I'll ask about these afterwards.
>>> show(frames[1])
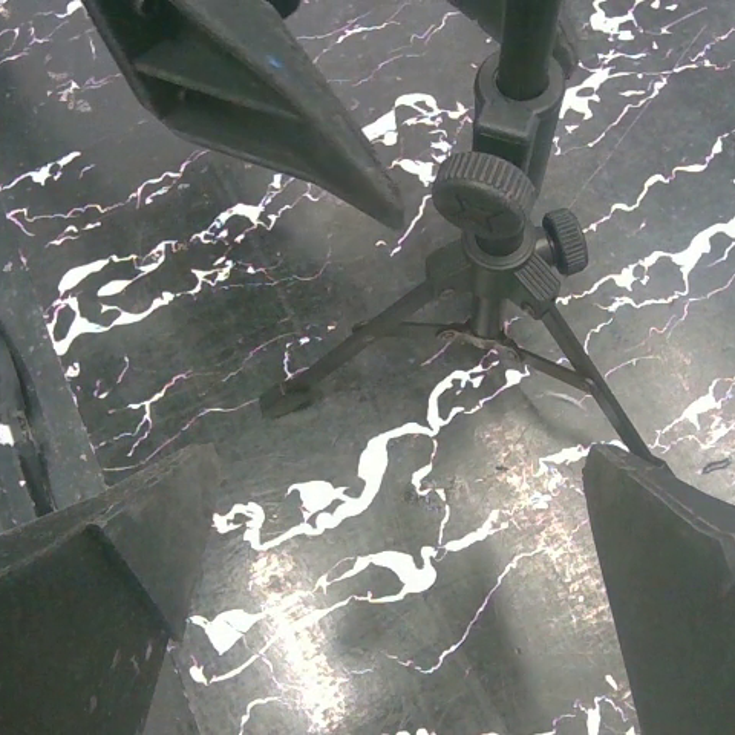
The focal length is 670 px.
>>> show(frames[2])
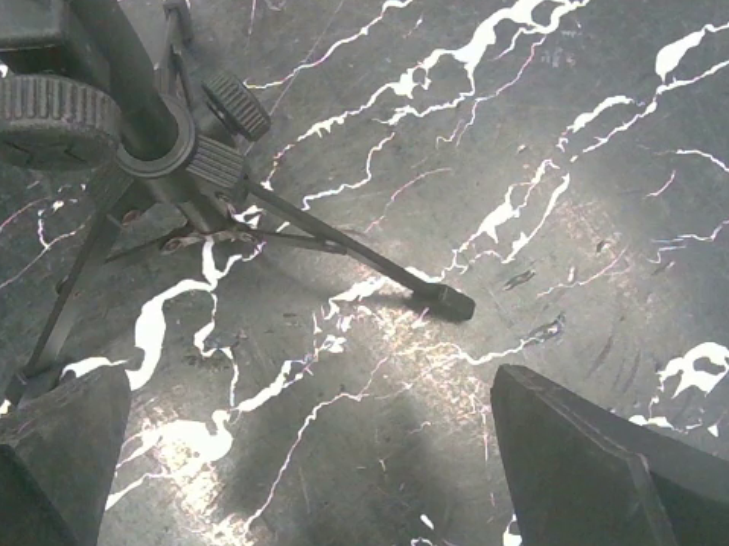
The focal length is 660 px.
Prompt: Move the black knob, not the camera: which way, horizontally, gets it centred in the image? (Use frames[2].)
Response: right

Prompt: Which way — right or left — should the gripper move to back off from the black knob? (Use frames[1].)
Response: left

